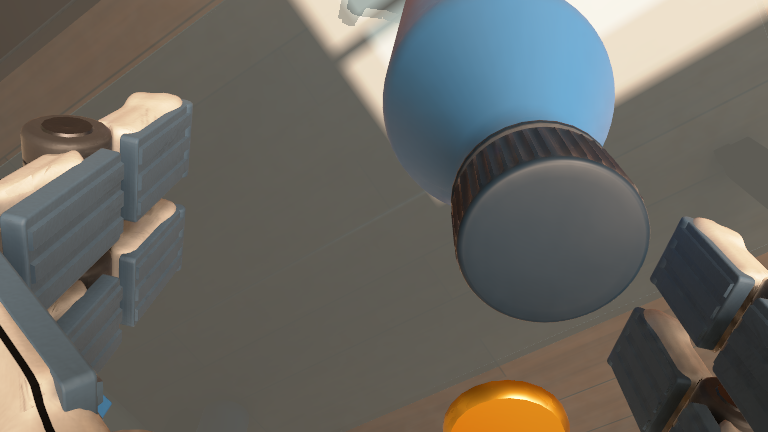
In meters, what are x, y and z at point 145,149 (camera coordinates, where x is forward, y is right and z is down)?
(0.113, -0.047, -0.013)

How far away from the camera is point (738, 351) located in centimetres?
11.1

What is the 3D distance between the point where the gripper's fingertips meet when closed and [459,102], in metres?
0.038

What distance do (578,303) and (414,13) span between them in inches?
4.68

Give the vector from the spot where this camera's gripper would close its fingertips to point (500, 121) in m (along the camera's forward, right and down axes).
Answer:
(-0.030, 0.015, -0.026)

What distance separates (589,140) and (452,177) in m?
0.036

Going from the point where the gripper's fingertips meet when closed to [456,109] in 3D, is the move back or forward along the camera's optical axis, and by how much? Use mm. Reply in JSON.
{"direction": "back", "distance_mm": 18}

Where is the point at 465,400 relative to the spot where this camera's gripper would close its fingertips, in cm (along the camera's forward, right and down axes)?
(29.5, 5.4, 13.6)

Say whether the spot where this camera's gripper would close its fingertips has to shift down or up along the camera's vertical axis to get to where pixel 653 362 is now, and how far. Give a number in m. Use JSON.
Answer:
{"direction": "down", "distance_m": 0.029}

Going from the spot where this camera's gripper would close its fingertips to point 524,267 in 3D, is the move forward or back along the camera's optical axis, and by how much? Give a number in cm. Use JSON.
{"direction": "back", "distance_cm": 5.1}

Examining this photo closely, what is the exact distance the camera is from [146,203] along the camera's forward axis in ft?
0.394

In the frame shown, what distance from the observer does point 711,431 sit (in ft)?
0.380

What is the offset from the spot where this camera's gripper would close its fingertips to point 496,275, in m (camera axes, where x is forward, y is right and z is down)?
(-0.050, 0.010, 0.004)

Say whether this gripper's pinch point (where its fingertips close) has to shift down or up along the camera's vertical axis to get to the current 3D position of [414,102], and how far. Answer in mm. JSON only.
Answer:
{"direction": "up", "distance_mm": 36}

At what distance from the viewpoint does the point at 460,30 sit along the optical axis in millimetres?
144

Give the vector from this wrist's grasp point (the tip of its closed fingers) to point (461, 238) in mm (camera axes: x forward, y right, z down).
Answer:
(-53, 4, -3)

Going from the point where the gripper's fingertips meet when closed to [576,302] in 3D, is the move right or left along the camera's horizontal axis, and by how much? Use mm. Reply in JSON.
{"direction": "right", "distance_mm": 24}

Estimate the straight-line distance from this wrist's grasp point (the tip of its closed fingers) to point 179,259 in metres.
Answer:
0.063

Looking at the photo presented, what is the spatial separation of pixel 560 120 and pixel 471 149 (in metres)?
0.019

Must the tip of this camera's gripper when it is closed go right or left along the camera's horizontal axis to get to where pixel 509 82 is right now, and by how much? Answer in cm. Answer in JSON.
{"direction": "right", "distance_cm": 1.9}
